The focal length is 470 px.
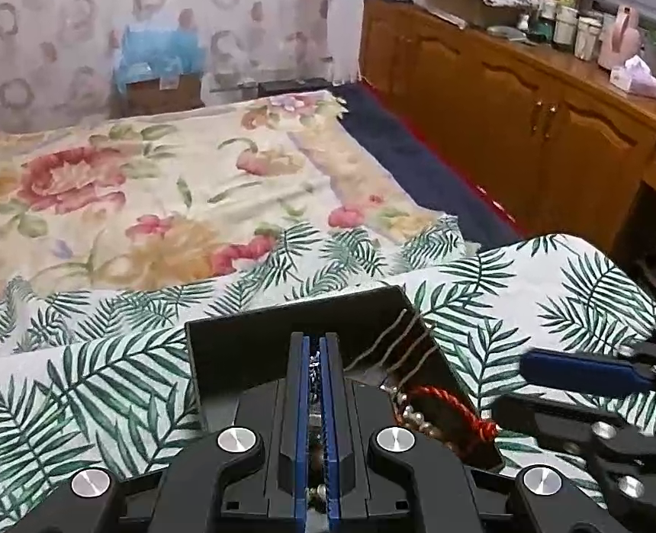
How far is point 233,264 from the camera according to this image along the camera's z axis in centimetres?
77.8

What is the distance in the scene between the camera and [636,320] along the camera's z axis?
1.147ft

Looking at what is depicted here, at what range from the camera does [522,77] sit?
1361mm

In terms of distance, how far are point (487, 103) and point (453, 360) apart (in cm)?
146.5

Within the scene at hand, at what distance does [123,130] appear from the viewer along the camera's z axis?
3.696ft

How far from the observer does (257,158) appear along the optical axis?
1.083 meters

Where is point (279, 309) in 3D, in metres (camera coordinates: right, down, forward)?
(-0.026, 0.024, 0.257)

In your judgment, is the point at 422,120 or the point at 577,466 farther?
the point at 422,120

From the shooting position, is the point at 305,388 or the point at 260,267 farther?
the point at 260,267

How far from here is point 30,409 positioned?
9.51 inches

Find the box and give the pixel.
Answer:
[316,330]

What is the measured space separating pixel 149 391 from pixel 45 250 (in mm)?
650

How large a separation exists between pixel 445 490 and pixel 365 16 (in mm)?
2315

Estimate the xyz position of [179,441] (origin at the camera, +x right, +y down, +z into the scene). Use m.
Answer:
(-0.083, 0.101, 0.246)

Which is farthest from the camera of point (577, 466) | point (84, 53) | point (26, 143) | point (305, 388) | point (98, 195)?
point (84, 53)

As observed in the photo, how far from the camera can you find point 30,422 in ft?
0.770

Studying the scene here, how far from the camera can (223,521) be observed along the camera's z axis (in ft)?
0.228

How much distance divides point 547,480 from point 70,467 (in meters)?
0.250
